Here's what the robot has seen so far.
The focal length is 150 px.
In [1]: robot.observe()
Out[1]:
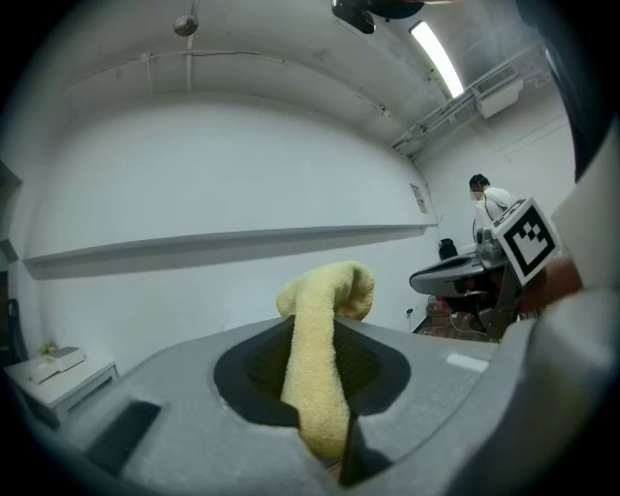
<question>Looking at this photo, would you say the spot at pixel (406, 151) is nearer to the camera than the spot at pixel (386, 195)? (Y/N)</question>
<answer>N</answer>
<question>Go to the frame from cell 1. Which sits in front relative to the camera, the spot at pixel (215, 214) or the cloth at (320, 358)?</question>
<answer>The cloth at (320, 358)</answer>
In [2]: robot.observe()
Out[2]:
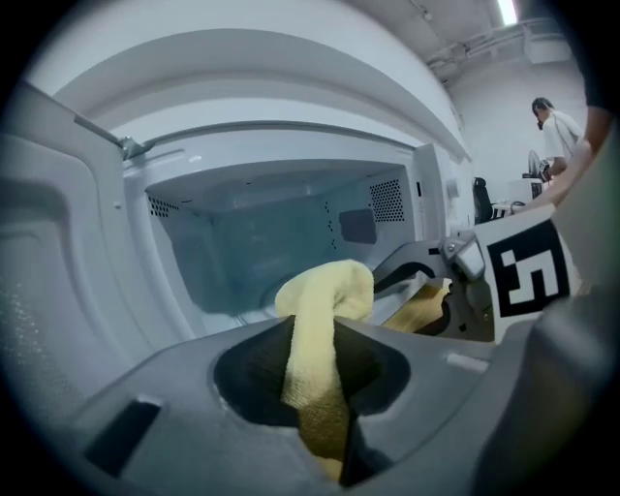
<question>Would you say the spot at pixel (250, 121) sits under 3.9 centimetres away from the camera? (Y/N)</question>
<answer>N</answer>
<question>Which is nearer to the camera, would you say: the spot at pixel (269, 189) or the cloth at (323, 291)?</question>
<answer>The cloth at (323, 291)</answer>
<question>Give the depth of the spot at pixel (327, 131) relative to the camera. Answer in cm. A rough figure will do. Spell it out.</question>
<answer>Eleven centimetres</answer>
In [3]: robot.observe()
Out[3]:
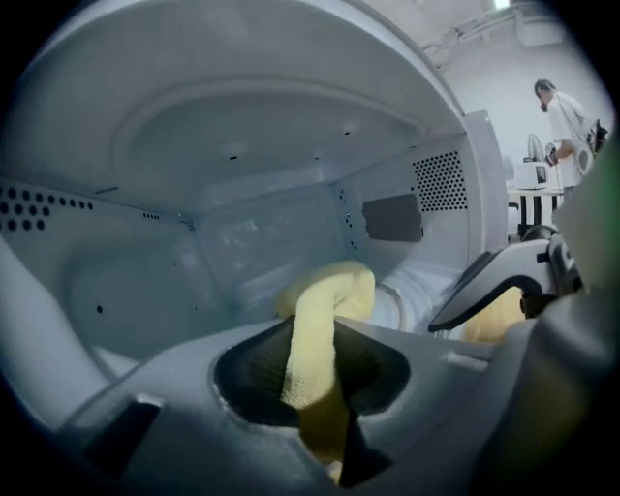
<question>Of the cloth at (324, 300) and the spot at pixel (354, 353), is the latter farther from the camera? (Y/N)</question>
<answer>N</answer>
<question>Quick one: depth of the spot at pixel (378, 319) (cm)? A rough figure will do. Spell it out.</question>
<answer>Fourteen centimetres</answer>
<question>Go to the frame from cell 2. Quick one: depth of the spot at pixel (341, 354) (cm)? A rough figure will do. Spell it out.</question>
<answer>Eight centimetres</answer>
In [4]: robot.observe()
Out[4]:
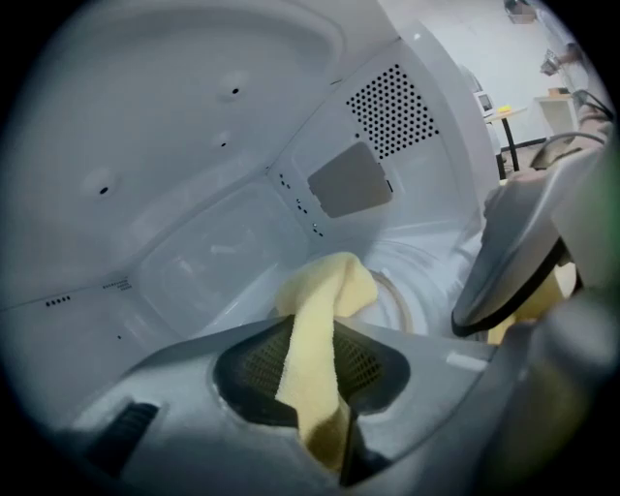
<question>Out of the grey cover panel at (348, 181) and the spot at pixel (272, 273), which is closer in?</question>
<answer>The grey cover panel at (348, 181)</answer>
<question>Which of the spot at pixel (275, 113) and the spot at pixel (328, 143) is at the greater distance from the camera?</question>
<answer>The spot at pixel (328, 143)</answer>
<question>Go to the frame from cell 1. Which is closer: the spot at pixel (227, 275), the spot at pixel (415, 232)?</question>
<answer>The spot at pixel (227, 275)</answer>
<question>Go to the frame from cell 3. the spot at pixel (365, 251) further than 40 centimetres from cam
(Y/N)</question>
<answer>N</answer>
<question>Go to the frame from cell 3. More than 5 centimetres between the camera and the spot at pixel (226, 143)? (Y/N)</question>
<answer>Y</answer>
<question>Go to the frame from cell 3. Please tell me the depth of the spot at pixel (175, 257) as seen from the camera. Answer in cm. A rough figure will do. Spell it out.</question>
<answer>Fourteen centimetres</answer>
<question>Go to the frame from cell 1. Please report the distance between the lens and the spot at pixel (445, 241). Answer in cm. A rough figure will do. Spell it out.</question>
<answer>Two hundred twenty-four centimetres</answer>
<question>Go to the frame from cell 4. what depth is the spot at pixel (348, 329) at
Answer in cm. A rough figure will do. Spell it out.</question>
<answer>Nine centimetres</answer>
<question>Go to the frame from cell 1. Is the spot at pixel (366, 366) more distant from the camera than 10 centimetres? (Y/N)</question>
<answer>N</answer>
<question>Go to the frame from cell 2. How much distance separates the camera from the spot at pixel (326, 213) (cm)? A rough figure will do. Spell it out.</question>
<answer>Thirty-nine centimetres</answer>
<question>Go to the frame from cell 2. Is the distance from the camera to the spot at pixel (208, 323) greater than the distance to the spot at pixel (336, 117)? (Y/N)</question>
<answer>Y</answer>
